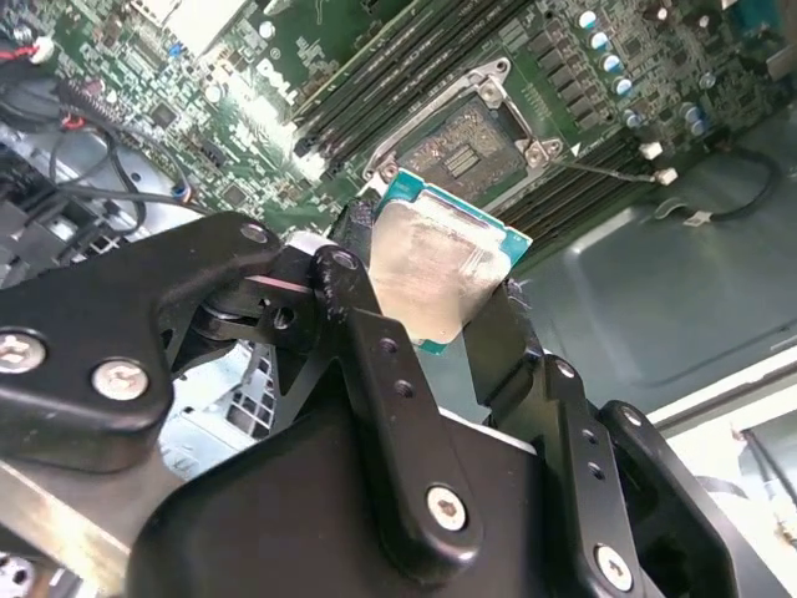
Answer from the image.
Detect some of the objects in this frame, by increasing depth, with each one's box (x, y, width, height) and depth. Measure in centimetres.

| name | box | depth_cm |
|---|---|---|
| black cable | [711, 147, 72, 75] | 24.6 |
| black cable | [25, 189, 45, 38] | 24.6 |
| black RAM slot | [319, 0, 173, 147] | 25.2 |
| black cable | [56, 221, 55, 44] | 25.4 |
| black RAM slot | [294, 0, 166, 143] | 27.4 |
| green computer motherboard | [2, 0, 788, 240] | 27.7 |
| black RAM slot | [321, 0, 207, 174] | 28.0 |
| metal CPU socket | [397, 97, 130, 106] | 28.5 |
| black cable | [108, 137, 39, 100] | 29.9 |

